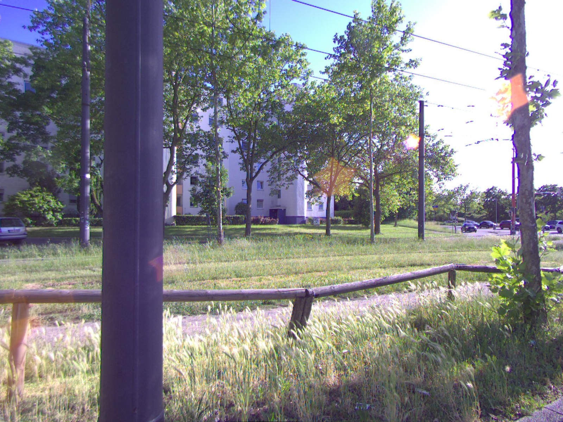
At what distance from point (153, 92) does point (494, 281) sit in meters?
4.81

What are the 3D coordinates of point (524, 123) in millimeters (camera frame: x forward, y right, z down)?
(4389, 2994, -1031)

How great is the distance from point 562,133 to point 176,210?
3746 cm

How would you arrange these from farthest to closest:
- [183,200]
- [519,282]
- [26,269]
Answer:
1. [183,200]
2. [26,269]
3. [519,282]

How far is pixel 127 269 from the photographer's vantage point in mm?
8513

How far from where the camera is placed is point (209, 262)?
33.4 feet

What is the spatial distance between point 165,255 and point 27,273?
3726 millimetres

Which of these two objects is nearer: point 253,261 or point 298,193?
point 253,261

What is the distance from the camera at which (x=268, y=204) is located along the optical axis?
5392 cm

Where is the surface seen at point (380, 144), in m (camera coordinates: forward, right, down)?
(32.44, 9.19, -5.94)

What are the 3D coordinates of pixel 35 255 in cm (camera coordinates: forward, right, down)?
(919, -670, 116)

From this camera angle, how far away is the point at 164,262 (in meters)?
9.84

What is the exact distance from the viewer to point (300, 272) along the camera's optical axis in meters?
8.48

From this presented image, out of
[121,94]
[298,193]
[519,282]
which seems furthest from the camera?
[298,193]

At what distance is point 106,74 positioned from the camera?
1773mm

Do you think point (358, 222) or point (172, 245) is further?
point (358, 222)

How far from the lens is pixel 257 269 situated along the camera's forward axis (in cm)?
876

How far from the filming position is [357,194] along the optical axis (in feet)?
165

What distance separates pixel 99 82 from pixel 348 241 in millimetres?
14283

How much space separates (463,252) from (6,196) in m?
40.9

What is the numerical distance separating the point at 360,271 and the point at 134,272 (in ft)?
17.6

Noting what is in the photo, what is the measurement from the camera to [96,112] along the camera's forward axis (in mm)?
1765

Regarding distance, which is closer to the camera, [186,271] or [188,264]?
[186,271]
